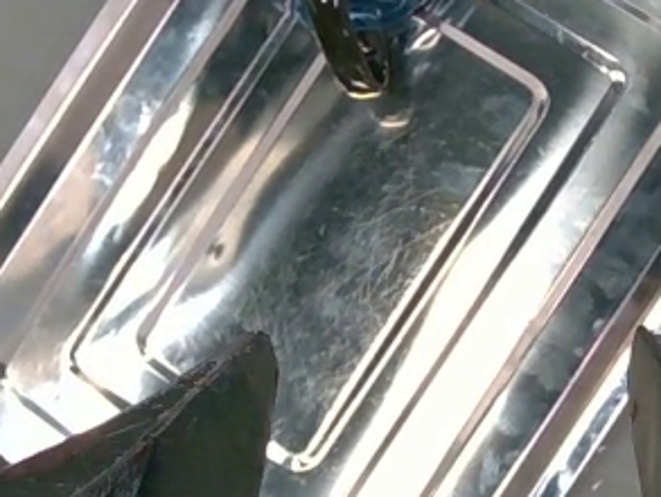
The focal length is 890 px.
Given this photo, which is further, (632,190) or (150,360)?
(150,360)

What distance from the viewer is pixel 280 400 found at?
35.4cm

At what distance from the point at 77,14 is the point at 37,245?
99 mm

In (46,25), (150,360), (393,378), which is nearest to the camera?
(393,378)

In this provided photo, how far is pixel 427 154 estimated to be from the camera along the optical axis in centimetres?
34.5

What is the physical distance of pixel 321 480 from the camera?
1.139 feet

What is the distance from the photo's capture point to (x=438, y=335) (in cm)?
33.8

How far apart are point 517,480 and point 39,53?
266 millimetres

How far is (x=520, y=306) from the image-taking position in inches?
13.00

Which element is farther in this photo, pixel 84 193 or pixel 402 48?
pixel 84 193

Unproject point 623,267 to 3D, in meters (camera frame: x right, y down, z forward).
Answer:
(0.110, 0.007, 0.320)

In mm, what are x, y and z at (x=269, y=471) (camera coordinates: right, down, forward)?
(-23, 86, 353)

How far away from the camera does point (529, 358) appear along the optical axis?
328 mm

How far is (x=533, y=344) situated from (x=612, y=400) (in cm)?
3.6

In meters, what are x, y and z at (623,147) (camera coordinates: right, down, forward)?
(0.111, -0.038, 0.323)

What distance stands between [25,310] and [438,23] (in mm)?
206

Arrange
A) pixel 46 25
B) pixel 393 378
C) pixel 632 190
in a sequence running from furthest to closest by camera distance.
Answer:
1. pixel 46 25
2. pixel 393 378
3. pixel 632 190

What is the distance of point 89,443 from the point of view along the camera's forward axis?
0.101m

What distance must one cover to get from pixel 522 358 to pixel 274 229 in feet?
0.363

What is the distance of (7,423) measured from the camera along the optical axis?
0.387 metres

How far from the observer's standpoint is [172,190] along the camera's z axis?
37.4 cm

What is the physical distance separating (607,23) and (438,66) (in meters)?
0.068

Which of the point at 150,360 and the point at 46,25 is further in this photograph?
the point at 46,25
